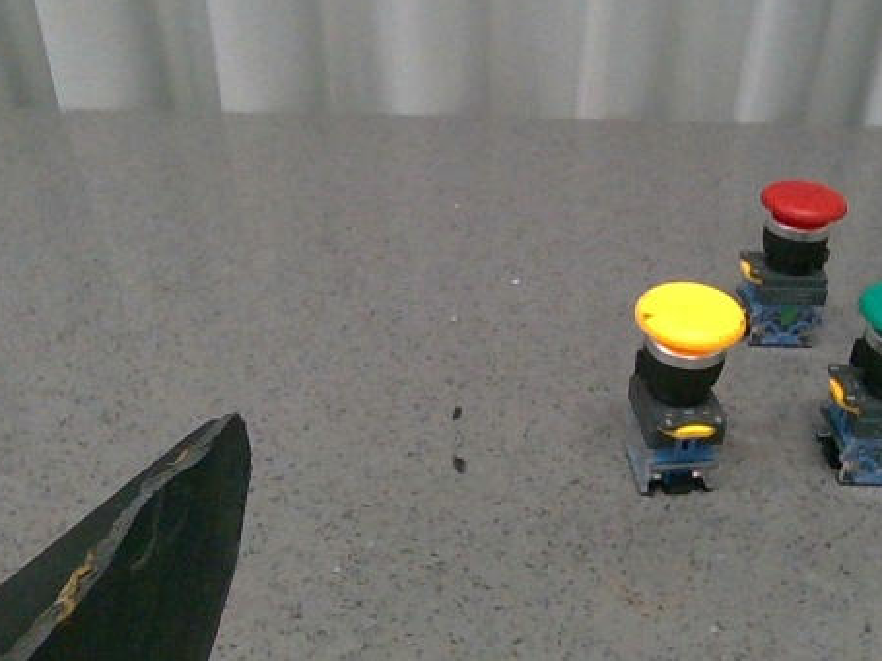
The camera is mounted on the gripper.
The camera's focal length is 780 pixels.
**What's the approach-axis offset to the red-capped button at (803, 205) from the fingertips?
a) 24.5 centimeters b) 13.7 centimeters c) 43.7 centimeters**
a

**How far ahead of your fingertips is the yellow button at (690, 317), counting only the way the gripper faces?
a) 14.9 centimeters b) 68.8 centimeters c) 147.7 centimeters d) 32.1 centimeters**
a

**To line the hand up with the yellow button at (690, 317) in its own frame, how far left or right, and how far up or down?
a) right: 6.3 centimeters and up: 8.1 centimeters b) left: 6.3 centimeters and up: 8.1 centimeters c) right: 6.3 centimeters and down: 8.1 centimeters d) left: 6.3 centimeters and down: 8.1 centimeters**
c

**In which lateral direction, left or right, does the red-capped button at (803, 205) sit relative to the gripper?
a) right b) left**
a

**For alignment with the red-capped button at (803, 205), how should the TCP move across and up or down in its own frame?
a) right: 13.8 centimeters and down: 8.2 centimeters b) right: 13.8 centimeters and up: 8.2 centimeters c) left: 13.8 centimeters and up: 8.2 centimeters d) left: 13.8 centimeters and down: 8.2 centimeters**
a

